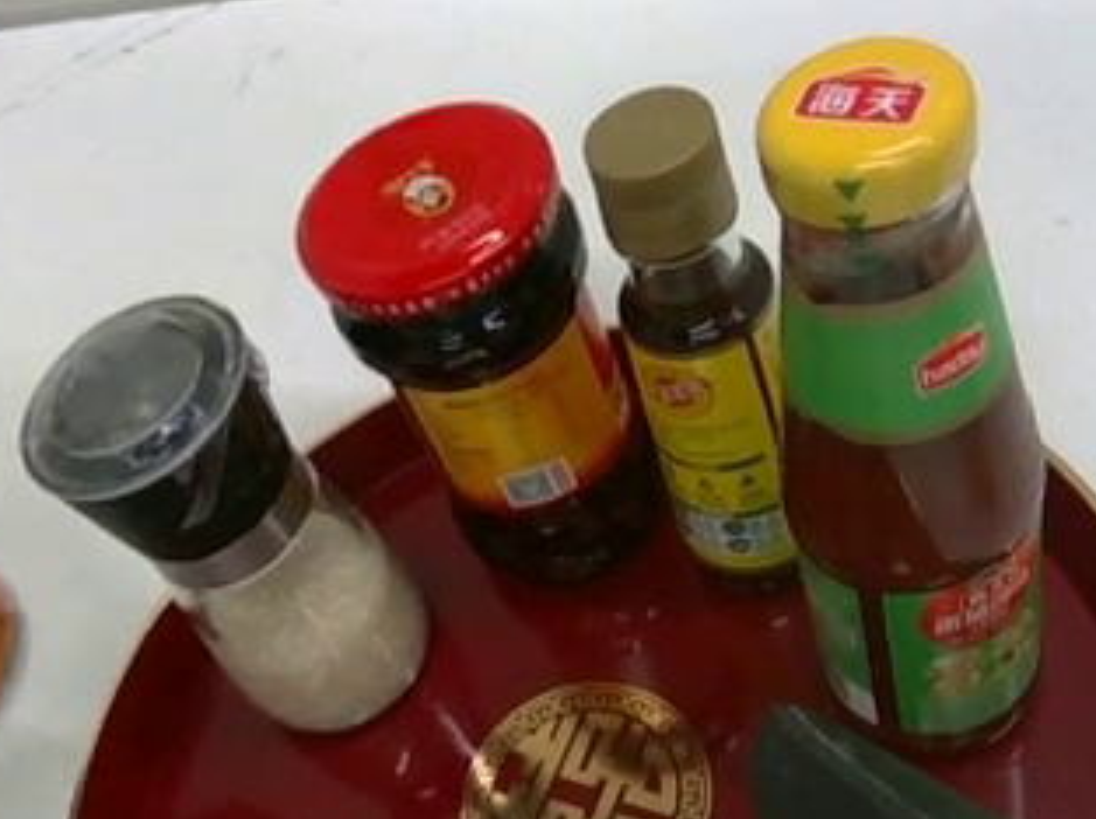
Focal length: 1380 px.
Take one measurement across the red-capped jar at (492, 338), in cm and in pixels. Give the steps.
True size ≈ 13.8 cm
Edges: (388, 129), (607, 567)
Size in the image = √((607 - 388)² + (567 - 129)²) = 490 px
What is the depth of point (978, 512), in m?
0.27
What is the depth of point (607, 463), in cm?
37.9
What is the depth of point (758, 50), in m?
0.52
